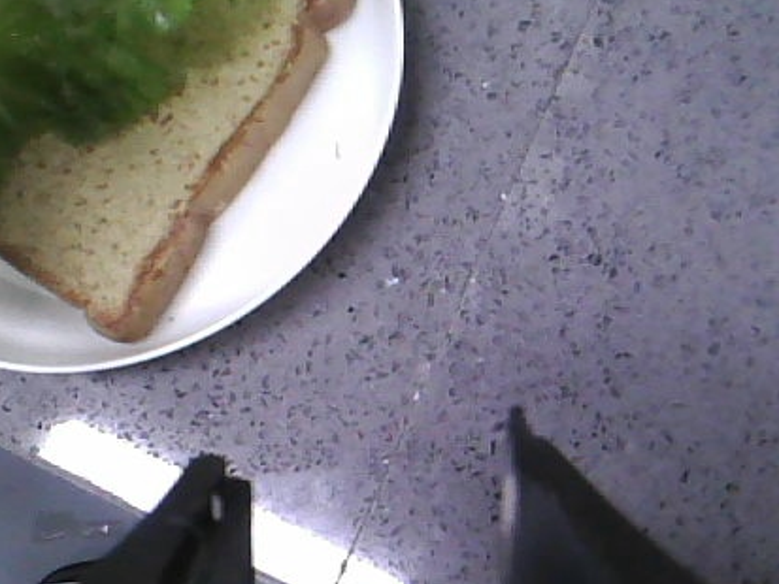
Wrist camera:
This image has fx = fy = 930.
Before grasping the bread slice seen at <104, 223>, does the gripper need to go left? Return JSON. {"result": true}
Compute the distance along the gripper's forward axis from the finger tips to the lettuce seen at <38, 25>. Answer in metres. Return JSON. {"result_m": 0.165}
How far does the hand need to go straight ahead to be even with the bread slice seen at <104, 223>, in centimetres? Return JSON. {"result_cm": 14.7}
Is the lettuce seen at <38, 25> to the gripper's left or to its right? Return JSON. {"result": "left"}
